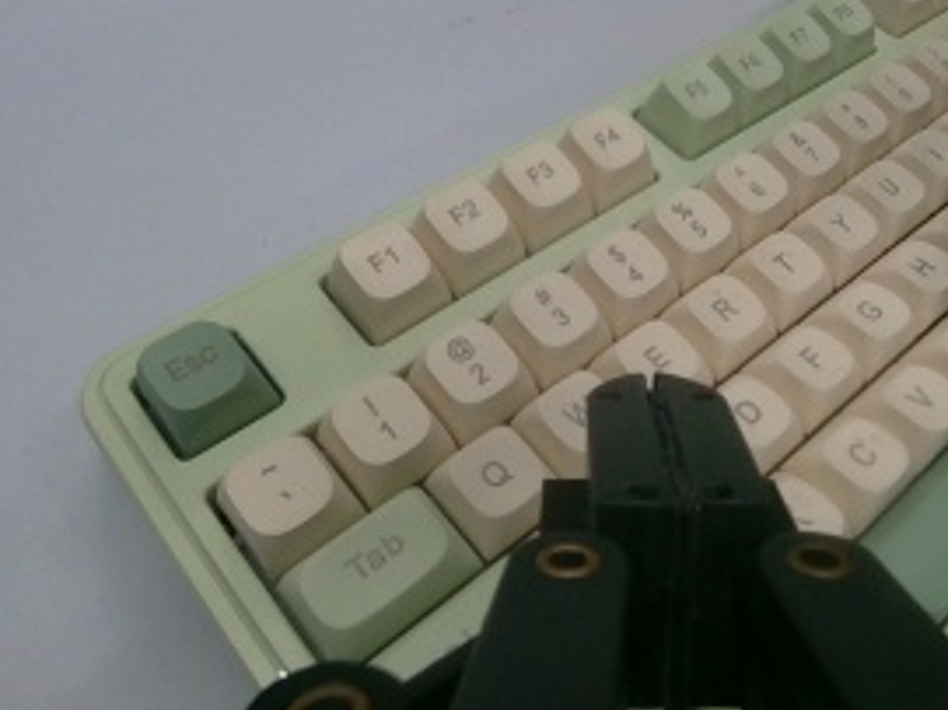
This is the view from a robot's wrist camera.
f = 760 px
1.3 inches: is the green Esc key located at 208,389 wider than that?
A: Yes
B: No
B
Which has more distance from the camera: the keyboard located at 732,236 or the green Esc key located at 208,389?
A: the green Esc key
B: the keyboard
B
